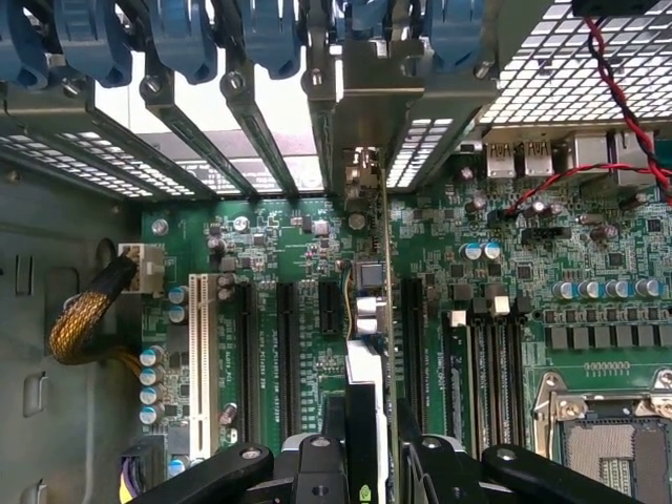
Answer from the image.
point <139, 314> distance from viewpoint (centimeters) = 20.7
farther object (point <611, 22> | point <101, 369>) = point <101, 369>
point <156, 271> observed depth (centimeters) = 19.7
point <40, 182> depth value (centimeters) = 15.1
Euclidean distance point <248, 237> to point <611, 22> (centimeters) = 16.3
